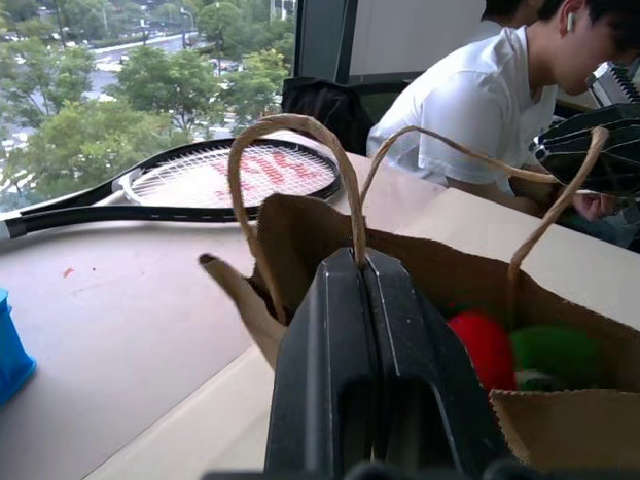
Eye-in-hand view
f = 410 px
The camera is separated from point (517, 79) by 77.4 cm.
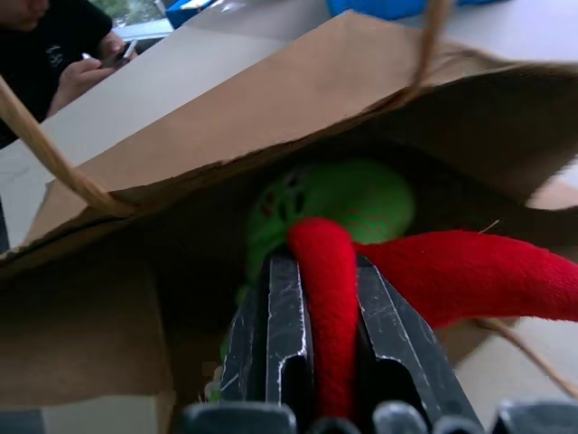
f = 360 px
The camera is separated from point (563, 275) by 8.3 cm.
